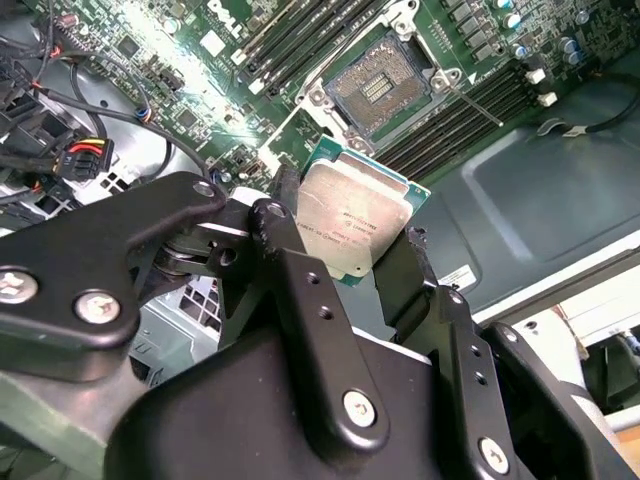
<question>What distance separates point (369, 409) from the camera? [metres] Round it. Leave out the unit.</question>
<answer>0.06</answer>
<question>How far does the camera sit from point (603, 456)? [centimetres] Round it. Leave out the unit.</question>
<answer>8</answer>
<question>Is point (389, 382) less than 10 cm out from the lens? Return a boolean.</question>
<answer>true</answer>
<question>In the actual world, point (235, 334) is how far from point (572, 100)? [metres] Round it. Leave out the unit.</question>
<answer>0.29</answer>
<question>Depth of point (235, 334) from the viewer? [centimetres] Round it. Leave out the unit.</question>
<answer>10</answer>
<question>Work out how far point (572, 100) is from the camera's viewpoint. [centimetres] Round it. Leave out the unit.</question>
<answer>28</answer>
